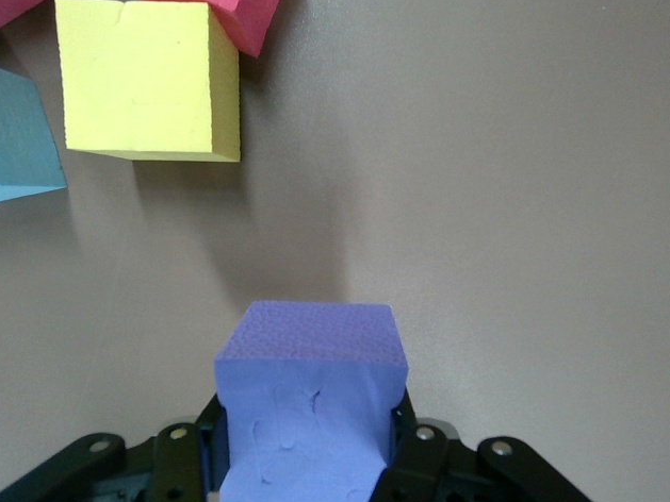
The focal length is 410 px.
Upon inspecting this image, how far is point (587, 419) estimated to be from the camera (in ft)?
0.868

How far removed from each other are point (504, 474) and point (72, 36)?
21.9cm

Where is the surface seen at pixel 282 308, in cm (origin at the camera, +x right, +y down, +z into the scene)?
(-2.0, 2.3, 16.1)

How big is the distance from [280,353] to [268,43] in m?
0.180

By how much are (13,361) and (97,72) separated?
7.48 inches

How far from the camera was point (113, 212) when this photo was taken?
24.1cm

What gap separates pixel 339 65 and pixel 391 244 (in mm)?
106

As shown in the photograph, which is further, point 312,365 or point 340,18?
point 340,18

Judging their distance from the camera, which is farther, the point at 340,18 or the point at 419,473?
the point at 340,18

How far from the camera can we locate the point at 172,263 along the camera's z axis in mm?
246

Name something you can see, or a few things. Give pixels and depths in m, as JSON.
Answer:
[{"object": "yellow cube", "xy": [146, 80], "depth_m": 0.174}, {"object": "purple cube", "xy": [312, 416], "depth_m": 0.127}]

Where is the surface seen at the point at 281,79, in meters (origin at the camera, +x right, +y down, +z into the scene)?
(-0.030, -0.096, 0.232)

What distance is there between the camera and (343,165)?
0.239m

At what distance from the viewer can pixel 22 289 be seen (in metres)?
0.246

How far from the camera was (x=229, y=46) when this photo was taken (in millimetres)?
206

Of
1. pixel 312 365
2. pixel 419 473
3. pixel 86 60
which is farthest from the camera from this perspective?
pixel 86 60

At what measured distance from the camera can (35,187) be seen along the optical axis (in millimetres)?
217

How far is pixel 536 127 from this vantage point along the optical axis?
0.238 meters
